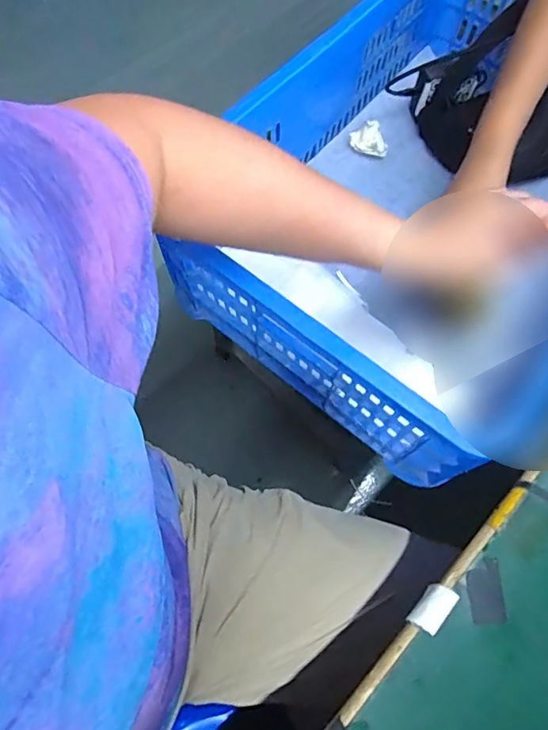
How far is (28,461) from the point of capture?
165 millimetres

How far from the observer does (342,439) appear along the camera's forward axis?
1.09 m

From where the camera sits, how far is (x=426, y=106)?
0.70m

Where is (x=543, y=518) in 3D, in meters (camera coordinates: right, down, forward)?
(0.179, 0.102, 0.326)

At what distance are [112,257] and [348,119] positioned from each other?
0.59 metres

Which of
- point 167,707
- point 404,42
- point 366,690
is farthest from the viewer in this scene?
point 404,42

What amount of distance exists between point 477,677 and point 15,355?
1.011 feet

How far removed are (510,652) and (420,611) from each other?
5.5 cm

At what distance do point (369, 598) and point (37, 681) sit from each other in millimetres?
317

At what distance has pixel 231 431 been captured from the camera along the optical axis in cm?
117.0

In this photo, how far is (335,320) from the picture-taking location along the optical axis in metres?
0.57

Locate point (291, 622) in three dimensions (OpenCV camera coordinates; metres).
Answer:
(0.015, 0.231, 0.441)

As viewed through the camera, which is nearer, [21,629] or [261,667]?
[21,629]

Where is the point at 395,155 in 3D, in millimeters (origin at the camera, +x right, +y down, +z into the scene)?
(176, -303, 712)

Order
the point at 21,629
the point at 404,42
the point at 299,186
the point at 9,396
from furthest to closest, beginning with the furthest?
the point at 404,42 → the point at 299,186 → the point at 21,629 → the point at 9,396

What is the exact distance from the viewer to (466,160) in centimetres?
55.3

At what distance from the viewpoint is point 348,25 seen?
563 mm

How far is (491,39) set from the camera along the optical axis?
0.62 m

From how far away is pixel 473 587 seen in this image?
31.1 cm

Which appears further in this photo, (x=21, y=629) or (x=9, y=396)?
(x=21, y=629)

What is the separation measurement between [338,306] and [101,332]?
402 millimetres

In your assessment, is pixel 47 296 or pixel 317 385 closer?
pixel 47 296

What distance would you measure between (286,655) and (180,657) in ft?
0.32
